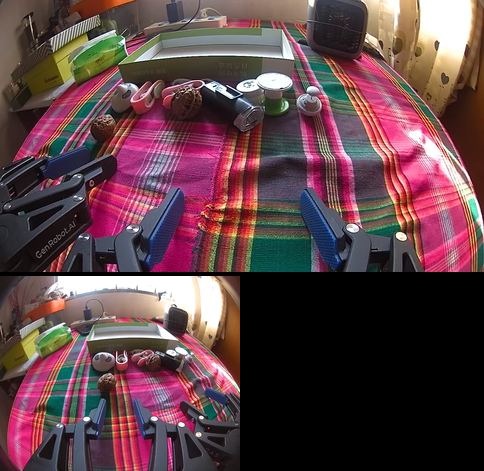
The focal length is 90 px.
Going straight from the walnut at pixel x=152, y=362 to the green tissue pack at pixel x=54, y=342 covers 292 millimeters.
Going straight from the empty green-and-white box at pixel x=127, y=345 to the point at x=96, y=400 covers 141 millimeters.
Going straight from the power strip at pixel x=93, y=321 to the point at x=62, y=417 covers 469 millimeters.
Going straight from the grey panda-faced gadget at pixel x=103, y=361 to the phone at pixel x=83, y=328 covers 281 millimeters.
